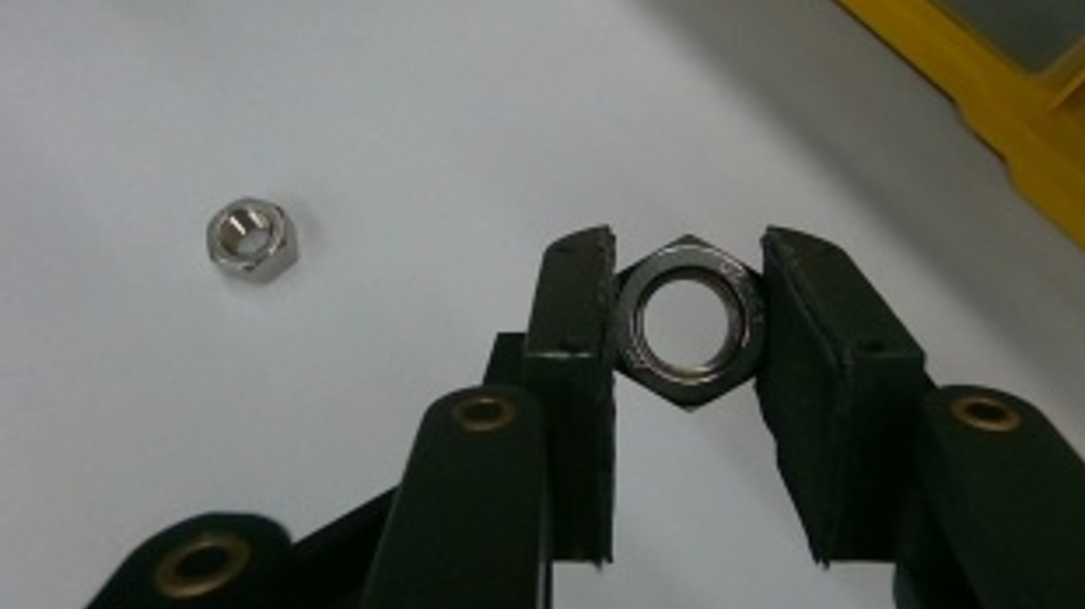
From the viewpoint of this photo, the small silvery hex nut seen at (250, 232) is 218 millimeters away.
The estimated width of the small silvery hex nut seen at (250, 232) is 23 millimeters.
